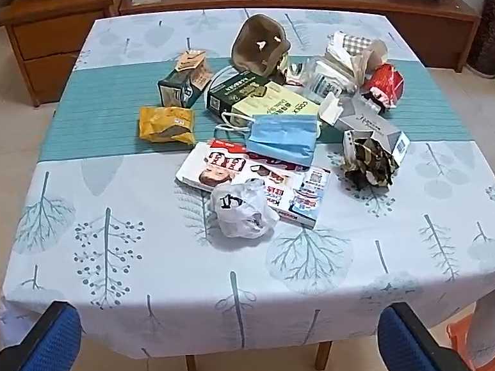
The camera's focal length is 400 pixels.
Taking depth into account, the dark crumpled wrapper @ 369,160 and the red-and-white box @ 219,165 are 18.3 cm apart.
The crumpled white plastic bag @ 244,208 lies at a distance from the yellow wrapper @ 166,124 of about 17.9 cm.
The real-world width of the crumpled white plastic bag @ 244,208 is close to 5.7 cm.
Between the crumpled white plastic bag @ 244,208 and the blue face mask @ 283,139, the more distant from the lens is the blue face mask.
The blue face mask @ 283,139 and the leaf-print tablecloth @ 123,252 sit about 23.3 cm from each other.
